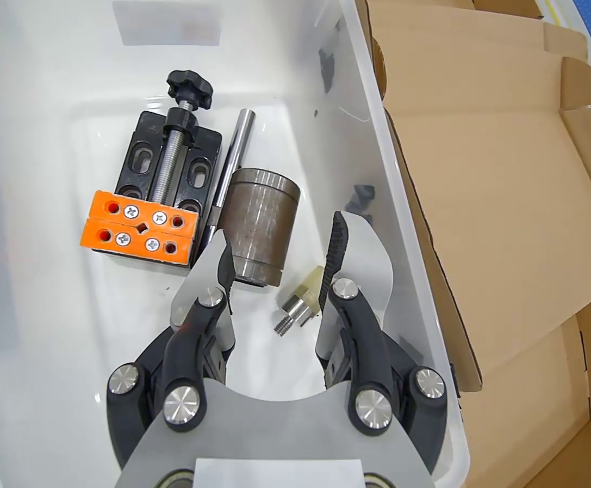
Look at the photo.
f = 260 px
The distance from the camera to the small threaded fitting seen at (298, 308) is 20 centimetres.
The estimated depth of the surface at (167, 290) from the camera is 19 centimetres.
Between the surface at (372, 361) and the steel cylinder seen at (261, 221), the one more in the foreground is the surface at (372, 361).
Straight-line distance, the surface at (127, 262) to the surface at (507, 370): 38 centimetres.
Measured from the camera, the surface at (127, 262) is 18 centimetres away.
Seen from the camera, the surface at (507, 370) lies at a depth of 28 centimetres.
